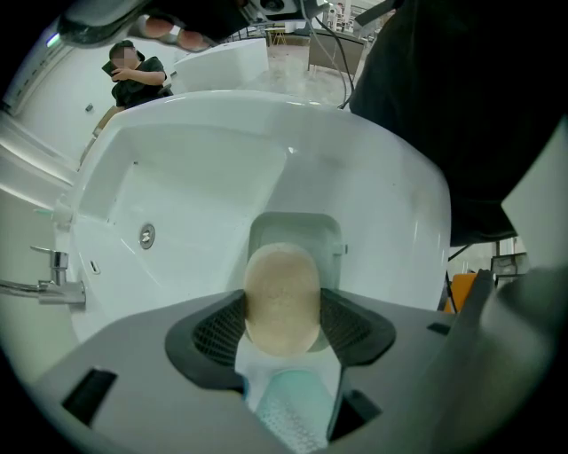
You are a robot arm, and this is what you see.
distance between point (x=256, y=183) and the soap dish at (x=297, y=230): 2.4 inches
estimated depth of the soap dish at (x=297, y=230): 4.5 inches
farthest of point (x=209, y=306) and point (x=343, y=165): point (x=343, y=165)
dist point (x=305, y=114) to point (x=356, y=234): 5.7 inches
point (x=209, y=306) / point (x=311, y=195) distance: 4.6 inches
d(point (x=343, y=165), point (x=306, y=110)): 3.2 inches
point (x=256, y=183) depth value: 5.0 inches
